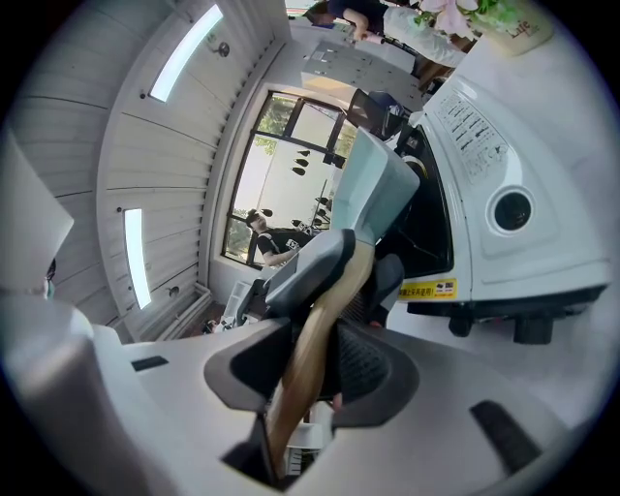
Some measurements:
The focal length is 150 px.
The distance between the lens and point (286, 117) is 2.222 m.
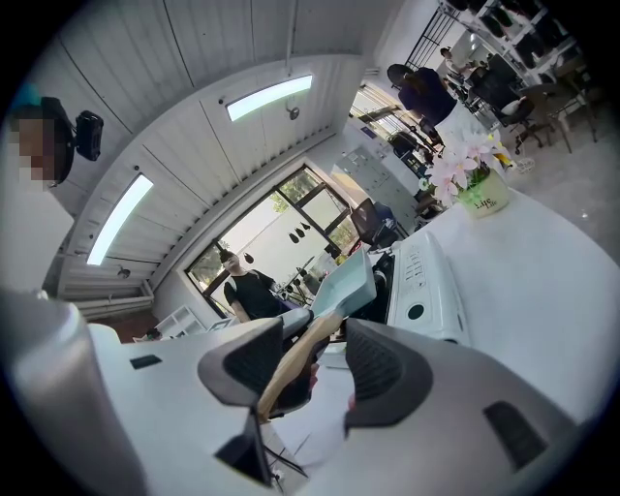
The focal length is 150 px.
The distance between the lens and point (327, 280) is 0.430 m.
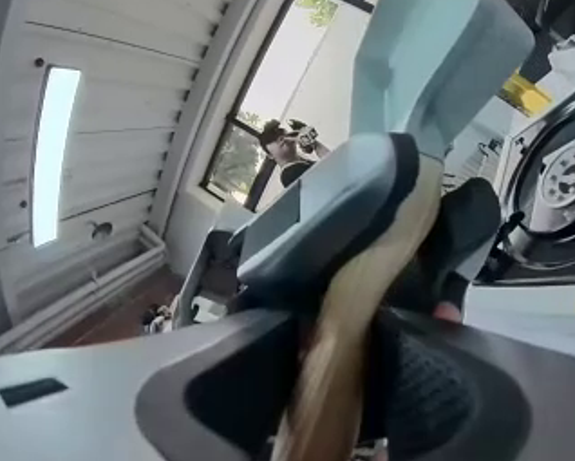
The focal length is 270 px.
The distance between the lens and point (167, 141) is 2.878 m.
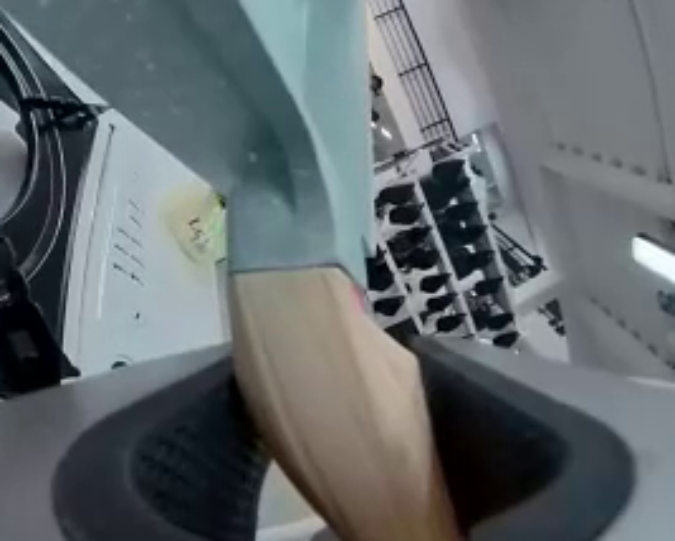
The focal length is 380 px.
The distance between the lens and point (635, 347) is 3.441 m.
